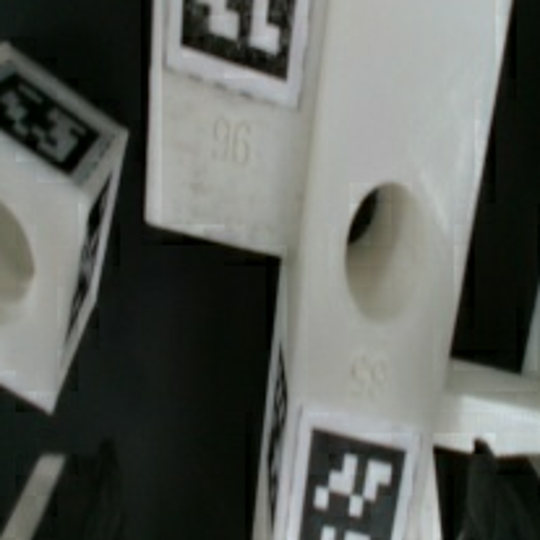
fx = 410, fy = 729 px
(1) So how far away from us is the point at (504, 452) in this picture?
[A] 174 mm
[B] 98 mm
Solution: [B]
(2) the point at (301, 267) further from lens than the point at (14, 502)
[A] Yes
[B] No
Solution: [B]
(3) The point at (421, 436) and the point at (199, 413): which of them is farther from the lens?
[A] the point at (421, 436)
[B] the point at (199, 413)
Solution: [B]
